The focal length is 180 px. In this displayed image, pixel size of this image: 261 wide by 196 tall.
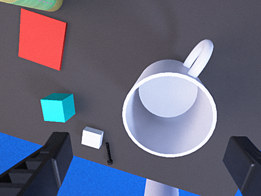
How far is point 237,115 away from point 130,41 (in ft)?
0.609

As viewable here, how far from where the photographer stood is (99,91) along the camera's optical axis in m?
0.287

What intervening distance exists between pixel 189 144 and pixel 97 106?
0.535 feet

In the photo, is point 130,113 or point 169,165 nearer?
point 130,113

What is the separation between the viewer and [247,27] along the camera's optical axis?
0.221 m

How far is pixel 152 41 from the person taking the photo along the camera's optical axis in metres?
0.248

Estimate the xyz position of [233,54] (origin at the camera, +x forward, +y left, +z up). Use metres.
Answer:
(0.234, -0.134, 0.056)

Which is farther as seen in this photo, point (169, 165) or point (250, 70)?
point (169, 165)

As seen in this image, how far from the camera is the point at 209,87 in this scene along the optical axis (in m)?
0.253

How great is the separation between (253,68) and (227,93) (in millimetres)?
44

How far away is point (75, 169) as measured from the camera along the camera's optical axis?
4.179 ft

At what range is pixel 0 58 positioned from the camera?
30.2 cm

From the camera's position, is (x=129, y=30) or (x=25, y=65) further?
(x=25, y=65)

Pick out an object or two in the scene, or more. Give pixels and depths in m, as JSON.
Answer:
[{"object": "mug", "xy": [172, 106], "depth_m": 0.268}, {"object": "tile", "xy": [41, 39], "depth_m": 0.272}, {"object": "block", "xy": [92, 137], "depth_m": 0.301}, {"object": "bolt", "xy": [108, 154], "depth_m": 0.315}]

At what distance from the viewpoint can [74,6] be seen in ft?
0.827

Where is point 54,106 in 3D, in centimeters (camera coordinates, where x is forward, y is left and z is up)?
(27.0, 11.5, -1.2)

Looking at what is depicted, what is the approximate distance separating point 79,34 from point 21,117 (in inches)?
7.76

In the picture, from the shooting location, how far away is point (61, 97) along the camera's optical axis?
281 mm
